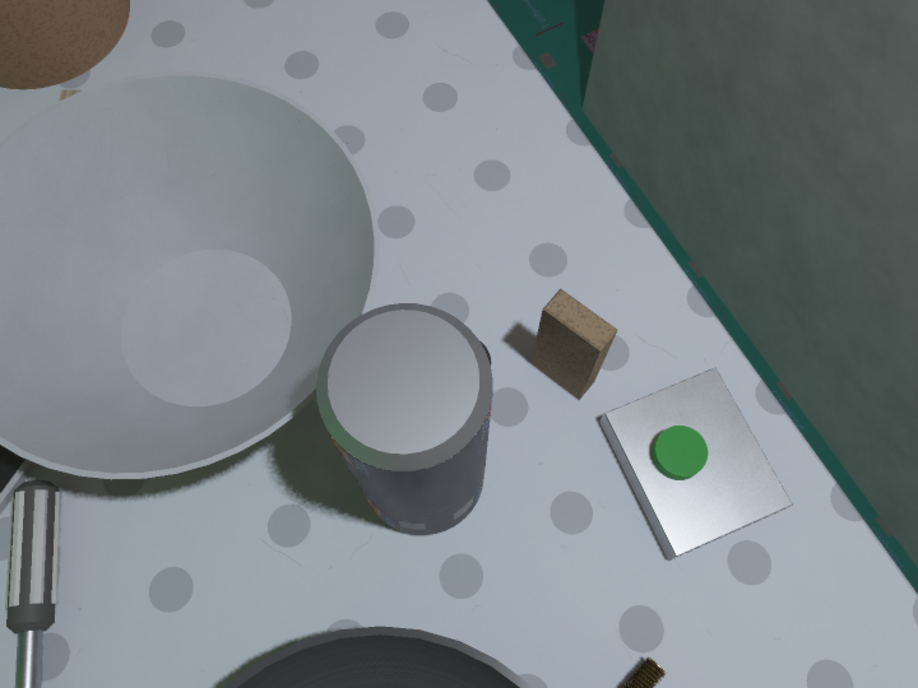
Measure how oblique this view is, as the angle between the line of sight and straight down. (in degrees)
roughly 21°
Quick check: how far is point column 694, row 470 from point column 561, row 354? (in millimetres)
roughly 73mm
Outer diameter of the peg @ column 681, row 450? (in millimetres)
roughly 22mm
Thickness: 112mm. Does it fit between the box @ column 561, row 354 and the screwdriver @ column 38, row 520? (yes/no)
yes
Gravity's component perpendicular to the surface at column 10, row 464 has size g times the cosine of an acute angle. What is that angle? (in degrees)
roughly 0°
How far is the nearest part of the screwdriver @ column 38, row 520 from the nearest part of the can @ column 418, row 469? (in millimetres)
roughly 130mm
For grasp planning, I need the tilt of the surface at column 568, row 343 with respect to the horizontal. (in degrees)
roughly 90°
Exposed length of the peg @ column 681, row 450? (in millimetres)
roughly 8mm
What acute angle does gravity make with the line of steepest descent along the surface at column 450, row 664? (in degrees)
roughly 30°
